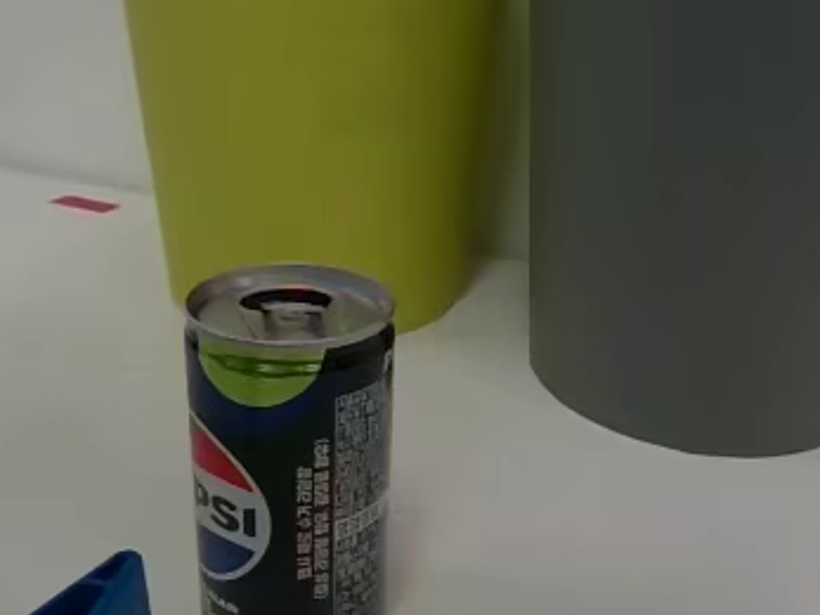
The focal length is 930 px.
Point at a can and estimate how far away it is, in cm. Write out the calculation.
Position in the image: (289, 400)
Edges: (194, 474), (386, 474)
Span in pixels = 386 - 194 = 192 px
Actual span ~ 4.8 cm
Depth = focal length * actual span / span in pixels = 930 * 4.8 / 192 = 23.2 cm
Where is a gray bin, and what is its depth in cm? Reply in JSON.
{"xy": [745, 117], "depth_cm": 31.9}
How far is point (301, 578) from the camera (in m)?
0.235
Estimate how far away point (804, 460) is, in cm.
38.2
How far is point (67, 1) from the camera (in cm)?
63.1
